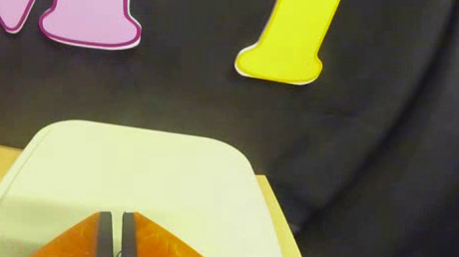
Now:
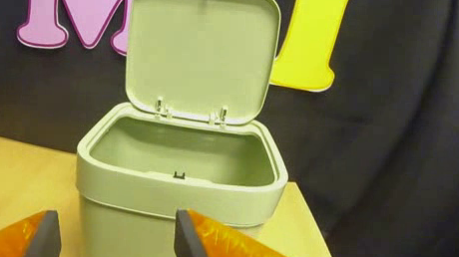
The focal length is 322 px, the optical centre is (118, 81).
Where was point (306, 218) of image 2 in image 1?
[273, 214]
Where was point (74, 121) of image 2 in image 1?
[9, 114]
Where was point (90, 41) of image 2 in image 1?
[13, 23]
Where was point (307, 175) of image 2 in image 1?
[279, 168]
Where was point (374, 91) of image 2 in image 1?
[363, 84]
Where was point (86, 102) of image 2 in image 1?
[19, 94]
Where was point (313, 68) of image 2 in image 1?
[299, 57]
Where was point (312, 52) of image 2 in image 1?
[300, 38]
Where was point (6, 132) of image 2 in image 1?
out of view
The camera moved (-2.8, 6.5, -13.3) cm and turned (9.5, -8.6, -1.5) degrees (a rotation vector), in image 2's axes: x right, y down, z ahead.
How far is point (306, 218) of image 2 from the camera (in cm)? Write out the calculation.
Match in image 1: (273, 214)
Lens distortion: too large to triangulate
Depth by eye ≈ 52.9 cm
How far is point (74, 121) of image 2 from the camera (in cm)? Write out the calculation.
Match in image 1: (9, 114)
Lens distortion: too large to triangulate
Depth by eye ≈ 71.9 cm
